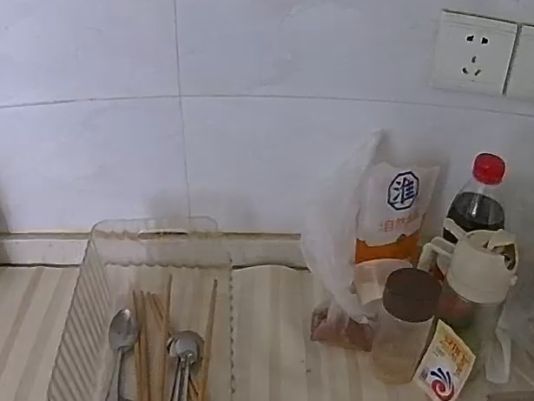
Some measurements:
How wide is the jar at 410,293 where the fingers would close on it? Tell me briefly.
Somewhere near 5.3 centimetres.
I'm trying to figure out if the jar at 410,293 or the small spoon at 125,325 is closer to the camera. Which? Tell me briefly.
I'd say the jar.
